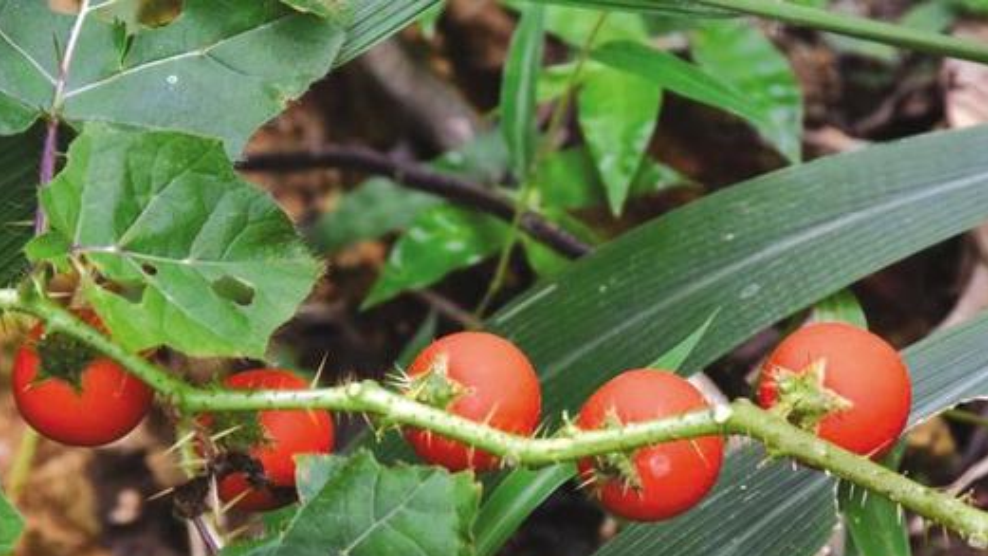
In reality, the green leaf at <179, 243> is 2.9 centimetres wide.
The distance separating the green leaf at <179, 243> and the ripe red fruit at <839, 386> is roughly 7.2 centimetres.
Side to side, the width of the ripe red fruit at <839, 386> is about 1.6 centimetres.
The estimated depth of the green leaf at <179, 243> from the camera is 22.1 centimetres.
